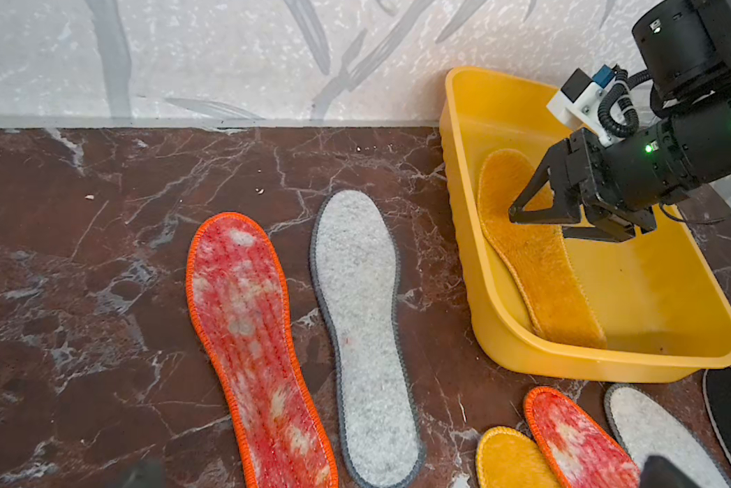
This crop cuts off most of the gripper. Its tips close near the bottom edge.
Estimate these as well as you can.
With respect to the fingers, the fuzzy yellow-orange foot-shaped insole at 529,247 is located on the right.
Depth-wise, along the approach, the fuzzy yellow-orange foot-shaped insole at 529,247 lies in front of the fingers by 0.362 m.
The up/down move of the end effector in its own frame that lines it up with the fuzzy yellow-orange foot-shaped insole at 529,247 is 0.160 m down.
